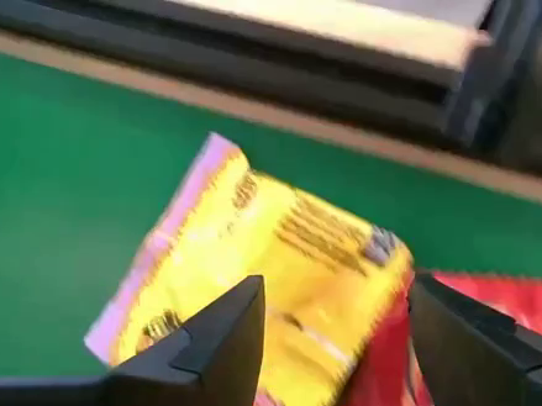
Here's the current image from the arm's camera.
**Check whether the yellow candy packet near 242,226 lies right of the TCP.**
No.

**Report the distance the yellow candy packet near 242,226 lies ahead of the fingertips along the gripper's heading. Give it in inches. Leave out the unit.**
0.9

